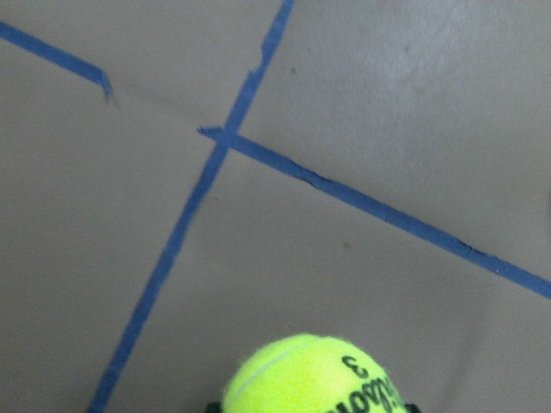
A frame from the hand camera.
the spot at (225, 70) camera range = 26.0 centimetres
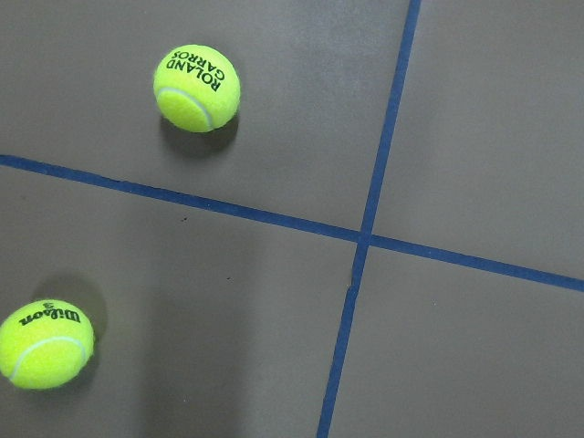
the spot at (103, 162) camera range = 37.4 centimetres
